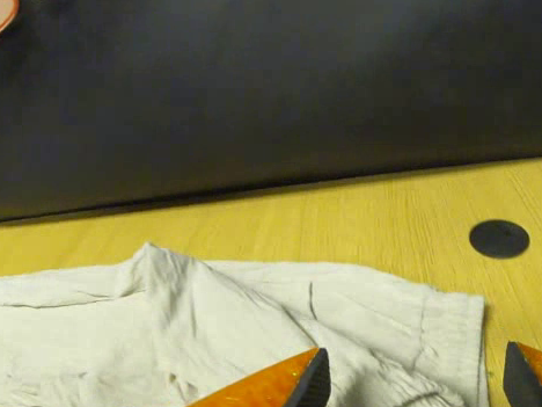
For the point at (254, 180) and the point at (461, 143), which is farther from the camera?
the point at (254, 180)
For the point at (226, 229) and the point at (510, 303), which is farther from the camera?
the point at (226, 229)
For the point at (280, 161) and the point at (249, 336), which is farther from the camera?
the point at (280, 161)
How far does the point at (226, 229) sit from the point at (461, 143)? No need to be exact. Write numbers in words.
twelve inches
